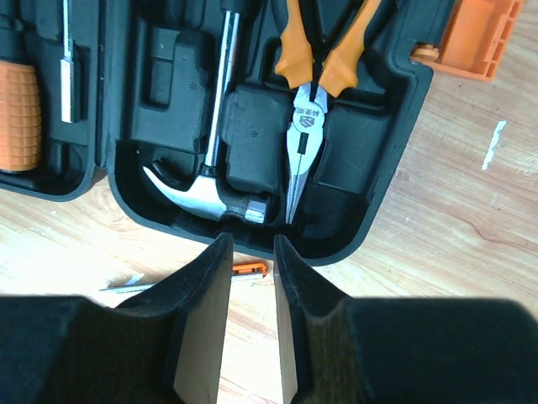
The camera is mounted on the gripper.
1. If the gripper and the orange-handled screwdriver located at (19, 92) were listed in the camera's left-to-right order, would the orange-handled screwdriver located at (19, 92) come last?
no
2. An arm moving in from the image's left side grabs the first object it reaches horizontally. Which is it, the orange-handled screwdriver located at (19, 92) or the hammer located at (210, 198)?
the orange-handled screwdriver
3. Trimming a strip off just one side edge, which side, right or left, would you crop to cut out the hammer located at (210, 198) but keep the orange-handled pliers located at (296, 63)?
left
